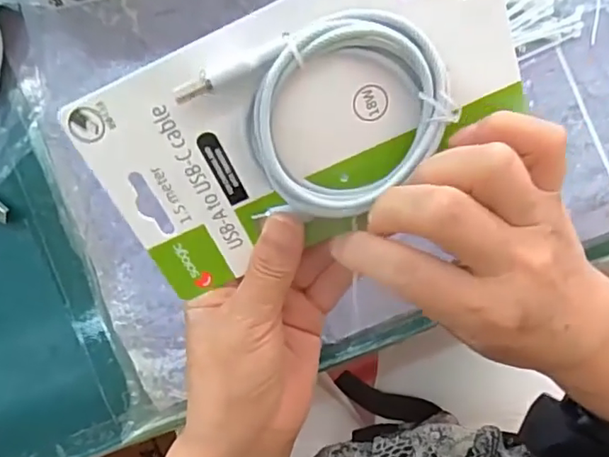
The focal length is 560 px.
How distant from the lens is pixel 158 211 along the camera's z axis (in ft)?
0.826

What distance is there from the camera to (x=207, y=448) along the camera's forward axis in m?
0.248

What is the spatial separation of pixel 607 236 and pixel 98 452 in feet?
1.180

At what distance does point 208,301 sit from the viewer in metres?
0.265

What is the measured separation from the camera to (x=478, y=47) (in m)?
0.235

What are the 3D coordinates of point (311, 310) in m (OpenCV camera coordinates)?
(0.004, 0.044, 0.291)

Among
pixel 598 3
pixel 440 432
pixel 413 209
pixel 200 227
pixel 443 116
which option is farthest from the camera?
pixel 598 3

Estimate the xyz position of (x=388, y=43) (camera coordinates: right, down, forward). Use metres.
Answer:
(0.032, -0.070, 0.222)

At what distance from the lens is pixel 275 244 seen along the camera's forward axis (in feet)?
0.819

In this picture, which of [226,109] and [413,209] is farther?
[226,109]

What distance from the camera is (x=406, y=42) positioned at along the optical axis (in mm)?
222

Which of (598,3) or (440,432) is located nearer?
(440,432)

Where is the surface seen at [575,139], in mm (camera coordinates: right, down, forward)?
(177, -56, 367)

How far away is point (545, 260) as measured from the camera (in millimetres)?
217

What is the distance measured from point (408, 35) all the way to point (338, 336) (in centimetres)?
19.9

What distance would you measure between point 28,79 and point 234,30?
230 mm

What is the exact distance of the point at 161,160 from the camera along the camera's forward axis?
0.792 ft

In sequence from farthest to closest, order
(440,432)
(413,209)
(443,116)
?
(440,432)
(443,116)
(413,209)

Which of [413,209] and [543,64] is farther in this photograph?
[543,64]

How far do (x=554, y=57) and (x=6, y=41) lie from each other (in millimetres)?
361

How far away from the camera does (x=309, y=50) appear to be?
0.220 m

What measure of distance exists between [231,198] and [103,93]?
0.065 m

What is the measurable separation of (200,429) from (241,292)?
0.220 feet
